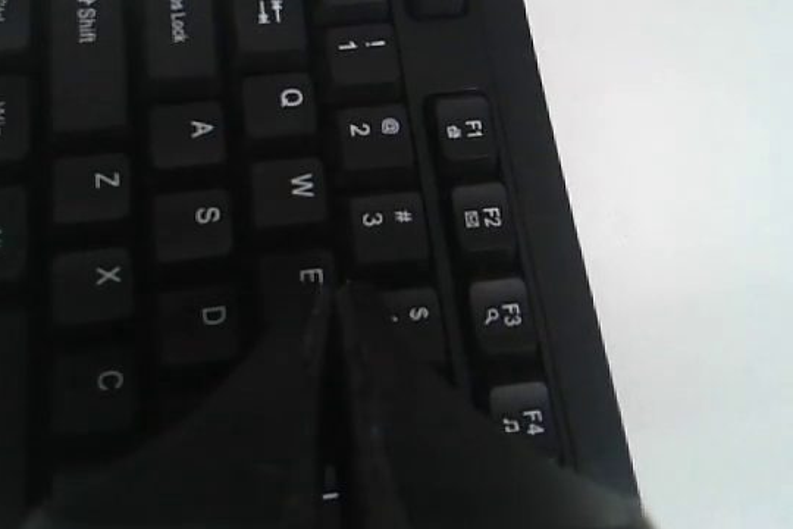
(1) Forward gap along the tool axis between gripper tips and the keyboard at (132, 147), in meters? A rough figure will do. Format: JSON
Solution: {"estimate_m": 0.04}
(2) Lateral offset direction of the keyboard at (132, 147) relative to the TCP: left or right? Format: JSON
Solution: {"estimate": "left"}
